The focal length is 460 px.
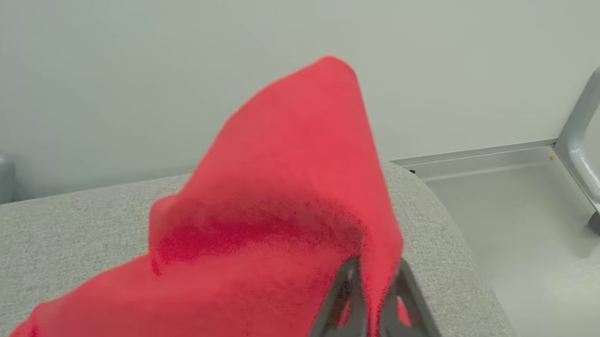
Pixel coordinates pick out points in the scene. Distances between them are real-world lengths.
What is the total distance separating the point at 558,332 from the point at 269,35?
2.110 ft

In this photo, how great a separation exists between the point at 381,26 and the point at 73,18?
1.112 ft

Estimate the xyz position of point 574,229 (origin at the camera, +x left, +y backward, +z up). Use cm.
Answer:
(-54.8, -85.1, -11.9)

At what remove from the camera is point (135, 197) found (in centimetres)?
38.0

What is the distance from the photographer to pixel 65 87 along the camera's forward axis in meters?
0.562

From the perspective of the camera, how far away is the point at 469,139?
0.797 m

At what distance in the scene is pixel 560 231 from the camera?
33.44 inches

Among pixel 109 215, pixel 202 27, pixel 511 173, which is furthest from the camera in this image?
pixel 511 173

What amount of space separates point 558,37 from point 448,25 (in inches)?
8.15

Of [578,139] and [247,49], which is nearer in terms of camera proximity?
[247,49]

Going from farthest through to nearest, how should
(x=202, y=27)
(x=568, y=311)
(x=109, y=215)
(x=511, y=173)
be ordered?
(x=511, y=173) → (x=568, y=311) → (x=202, y=27) → (x=109, y=215)

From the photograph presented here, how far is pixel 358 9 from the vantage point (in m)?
0.567

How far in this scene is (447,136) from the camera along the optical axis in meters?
0.770

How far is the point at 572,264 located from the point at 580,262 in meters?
0.017

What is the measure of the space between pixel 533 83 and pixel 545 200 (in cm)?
29.4

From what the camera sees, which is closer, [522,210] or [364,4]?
[364,4]

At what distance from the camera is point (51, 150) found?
2.052ft

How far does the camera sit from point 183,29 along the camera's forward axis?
0.538 metres

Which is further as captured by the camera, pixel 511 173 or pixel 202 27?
pixel 511 173

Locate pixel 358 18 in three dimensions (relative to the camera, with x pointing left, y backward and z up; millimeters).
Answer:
(-72, -577, 180)

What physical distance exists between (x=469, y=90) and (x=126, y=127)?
1.626 feet

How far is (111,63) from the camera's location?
0.551 m

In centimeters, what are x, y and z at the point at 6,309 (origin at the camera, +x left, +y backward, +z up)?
(18.0, -28.9, -8.7)
